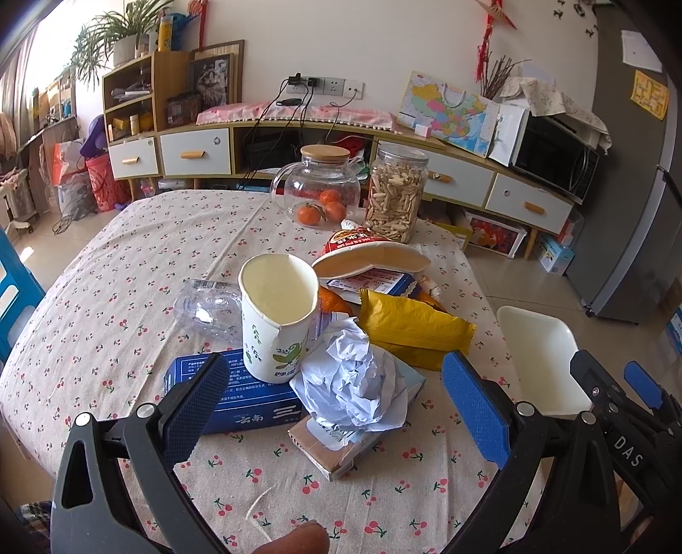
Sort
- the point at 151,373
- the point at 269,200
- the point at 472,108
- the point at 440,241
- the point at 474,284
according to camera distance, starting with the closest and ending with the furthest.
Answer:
the point at 151,373 → the point at 474,284 → the point at 440,241 → the point at 269,200 → the point at 472,108

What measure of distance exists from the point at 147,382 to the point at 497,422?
0.938 ft

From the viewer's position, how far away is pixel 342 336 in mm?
148

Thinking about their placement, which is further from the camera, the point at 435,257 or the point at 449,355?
the point at 435,257

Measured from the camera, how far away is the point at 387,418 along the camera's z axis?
163mm

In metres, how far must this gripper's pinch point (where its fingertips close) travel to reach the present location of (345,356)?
0.01

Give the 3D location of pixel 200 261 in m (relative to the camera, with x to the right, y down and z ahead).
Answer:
(-0.199, -0.030, 0.350)

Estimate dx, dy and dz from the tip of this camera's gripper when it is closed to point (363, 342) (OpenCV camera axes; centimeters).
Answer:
(1.6, -0.1, 1.6)

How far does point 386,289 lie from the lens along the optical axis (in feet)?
0.96

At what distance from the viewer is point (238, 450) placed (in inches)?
7.06

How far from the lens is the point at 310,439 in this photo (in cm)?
16.8

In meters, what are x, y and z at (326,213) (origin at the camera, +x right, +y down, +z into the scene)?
(-0.016, -0.117, 0.441)

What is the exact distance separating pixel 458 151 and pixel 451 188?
16.3cm

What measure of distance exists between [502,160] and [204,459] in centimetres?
118.2

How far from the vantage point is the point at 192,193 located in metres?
0.52

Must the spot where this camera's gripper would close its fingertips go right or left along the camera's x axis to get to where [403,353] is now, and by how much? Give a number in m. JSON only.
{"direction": "right", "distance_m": 0.068}

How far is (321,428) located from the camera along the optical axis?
0.577ft

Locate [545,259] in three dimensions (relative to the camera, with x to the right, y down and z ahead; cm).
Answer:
(111.1, -12.1, 106.1)

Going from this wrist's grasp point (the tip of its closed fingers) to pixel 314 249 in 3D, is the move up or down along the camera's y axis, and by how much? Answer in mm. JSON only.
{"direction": "up", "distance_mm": 84}

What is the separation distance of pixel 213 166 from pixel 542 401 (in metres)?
1.32

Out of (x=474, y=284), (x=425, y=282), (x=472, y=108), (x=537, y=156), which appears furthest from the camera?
(x=472, y=108)

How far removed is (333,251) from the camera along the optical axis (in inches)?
10.93

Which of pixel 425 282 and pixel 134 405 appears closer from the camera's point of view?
pixel 134 405

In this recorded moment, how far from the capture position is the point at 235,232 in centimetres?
40.7

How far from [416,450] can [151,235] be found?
0.51 metres

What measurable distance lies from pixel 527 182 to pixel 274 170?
104.1 centimetres
